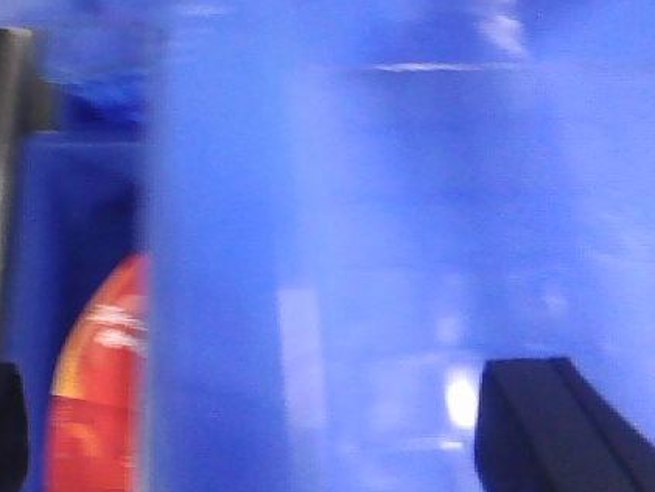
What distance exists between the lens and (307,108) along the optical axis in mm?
312

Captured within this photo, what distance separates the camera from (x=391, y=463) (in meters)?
0.278

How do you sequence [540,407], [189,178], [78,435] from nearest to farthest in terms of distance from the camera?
1. [540,407]
2. [189,178]
3. [78,435]

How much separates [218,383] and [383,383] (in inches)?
5.21

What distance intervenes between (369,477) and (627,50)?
20.2 cm

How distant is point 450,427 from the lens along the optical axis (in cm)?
28.3

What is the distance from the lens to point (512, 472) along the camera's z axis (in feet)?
0.354

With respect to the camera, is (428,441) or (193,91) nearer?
(193,91)

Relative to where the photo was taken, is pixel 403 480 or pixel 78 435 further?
pixel 78 435

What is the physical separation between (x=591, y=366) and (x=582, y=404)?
205 millimetres

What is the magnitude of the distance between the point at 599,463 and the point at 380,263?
0.663 feet

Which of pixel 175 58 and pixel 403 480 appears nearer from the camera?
pixel 175 58

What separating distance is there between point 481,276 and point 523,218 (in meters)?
0.031

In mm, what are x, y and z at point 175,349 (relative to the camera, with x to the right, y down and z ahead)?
(-32, 22, 163)

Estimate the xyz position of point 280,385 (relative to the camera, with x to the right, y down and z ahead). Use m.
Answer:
(-0.010, 0.029, 0.163)

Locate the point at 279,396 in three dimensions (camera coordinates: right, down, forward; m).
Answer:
(-0.010, 0.031, 0.162)

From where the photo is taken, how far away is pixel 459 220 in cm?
30.8

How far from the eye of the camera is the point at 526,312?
11.91 inches

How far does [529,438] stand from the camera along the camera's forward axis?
0.335ft

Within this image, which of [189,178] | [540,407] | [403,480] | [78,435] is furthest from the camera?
[78,435]

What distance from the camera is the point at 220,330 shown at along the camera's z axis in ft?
0.546

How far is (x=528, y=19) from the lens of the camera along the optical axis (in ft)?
1.013

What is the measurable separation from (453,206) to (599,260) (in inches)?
2.34
